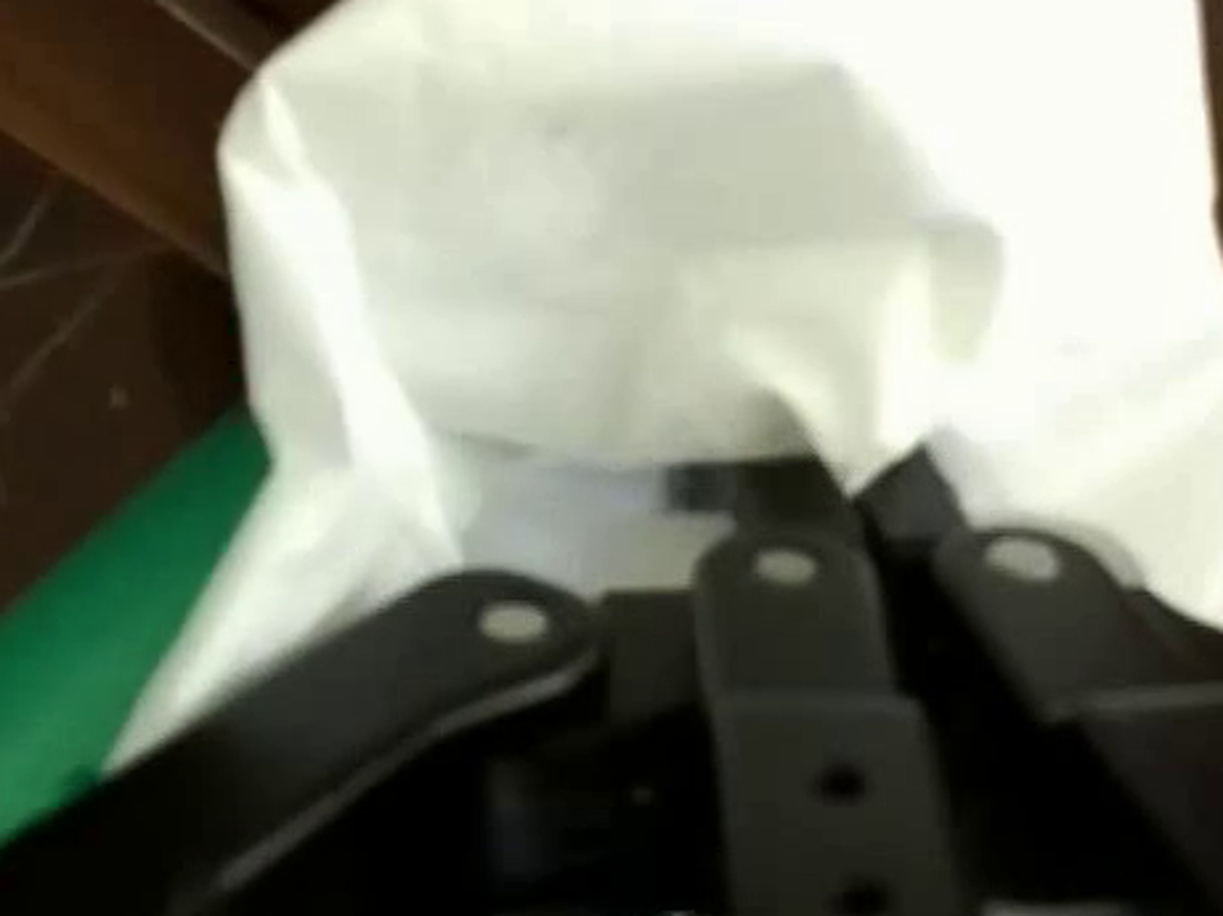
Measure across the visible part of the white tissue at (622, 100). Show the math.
Real span ≈ 7.3 cm
Edges: (225, 145), (1200, 35)
Apparent span = √((1200 - 225)² + (145 - 35)²) = 981 px
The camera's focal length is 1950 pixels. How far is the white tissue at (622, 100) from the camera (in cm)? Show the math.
Depth = focal length × real span / apparent span = 1950 × 7.3 / 981 = 14.5 cm
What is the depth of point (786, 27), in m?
0.13
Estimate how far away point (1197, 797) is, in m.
0.10
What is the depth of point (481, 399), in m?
0.15
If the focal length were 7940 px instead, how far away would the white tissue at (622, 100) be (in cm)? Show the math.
Depth = focal length × real span / apparent span = 7940 × 7.3 / 981 = 59.1 cm
